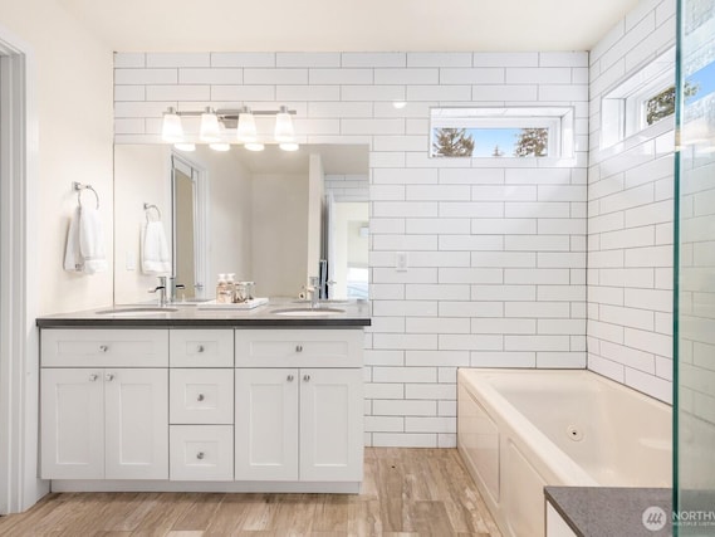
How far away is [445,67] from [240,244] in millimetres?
1594

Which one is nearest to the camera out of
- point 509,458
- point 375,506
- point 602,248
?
point 509,458

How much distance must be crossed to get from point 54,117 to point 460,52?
7.12 feet

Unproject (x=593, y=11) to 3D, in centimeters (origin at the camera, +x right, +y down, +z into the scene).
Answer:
(118, -128, 227)

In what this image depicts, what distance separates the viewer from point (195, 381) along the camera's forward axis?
208 centimetres

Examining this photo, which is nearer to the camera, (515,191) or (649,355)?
(649,355)

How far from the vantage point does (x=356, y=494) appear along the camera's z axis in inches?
83.8

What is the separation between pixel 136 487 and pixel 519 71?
3.00 meters

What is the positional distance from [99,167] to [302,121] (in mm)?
1167

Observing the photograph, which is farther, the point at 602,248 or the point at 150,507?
the point at 602,248

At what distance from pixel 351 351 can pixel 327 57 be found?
1.73 metres

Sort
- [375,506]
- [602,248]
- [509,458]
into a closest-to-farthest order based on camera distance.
[509,458] < [375,506] < [602,248]

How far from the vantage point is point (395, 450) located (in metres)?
2.66

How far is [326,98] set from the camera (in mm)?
2673

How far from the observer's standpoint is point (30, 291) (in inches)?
78.7

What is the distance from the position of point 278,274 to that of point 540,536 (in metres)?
1.86

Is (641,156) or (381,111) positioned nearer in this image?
(641,156)

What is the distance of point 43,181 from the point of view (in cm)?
209

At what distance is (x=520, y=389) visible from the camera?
96.8 inches

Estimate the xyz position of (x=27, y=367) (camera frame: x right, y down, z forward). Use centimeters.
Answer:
(-144, 43, 199)

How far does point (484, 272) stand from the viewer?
2.69 meters

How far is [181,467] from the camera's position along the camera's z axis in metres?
2.08

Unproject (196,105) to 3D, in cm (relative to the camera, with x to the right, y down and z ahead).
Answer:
(-95, -96, 269)
